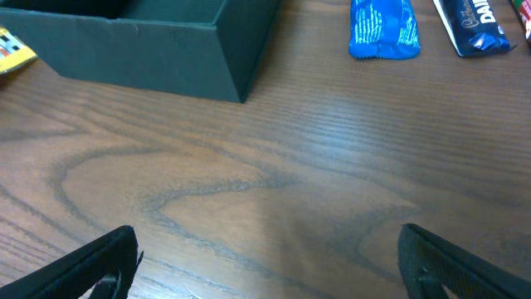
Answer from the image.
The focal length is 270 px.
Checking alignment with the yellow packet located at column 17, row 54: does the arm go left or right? left
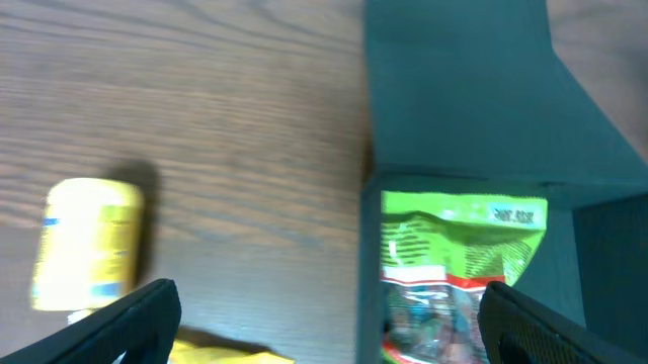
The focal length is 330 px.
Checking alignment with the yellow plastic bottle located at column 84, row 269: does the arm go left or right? left
